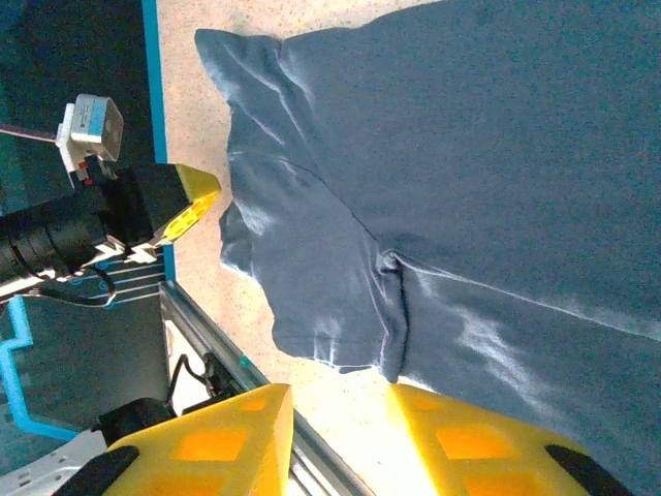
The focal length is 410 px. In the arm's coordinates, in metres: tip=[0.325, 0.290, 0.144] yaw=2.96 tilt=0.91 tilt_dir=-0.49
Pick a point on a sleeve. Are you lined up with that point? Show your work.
Sleeve: at (310, 300)
Going straight down, the gripper lands at: (572, 288)
Gap right in the image ≈ -0.198 m
Gap up in the image ≈ -0.057 m
Image right, in the arm's axes = (cos(yaw), sin(yaw)) = (cos(2.96), sin(2.96)) = (-0.984, 0.181)
Image up, in the arm's axes = (-sin(yaw), cos(yaw)) = (-0.181, -0.984)
Move = gap right × image right + gap up × image up = -0.198 × (-0.984, 0.181) + (-0.057) × (-0.181, -0.984) = (0.205, 0.020) m
Target = tip + move = (0.325, 0.290) + (0.205, 0.020) = (0.530, 0.310) m
Distance to move = √(0.205² + 0.020²) = 0.206 m
Lined up (within 0.02 m)? 0.206 ≥ 0.02, so no
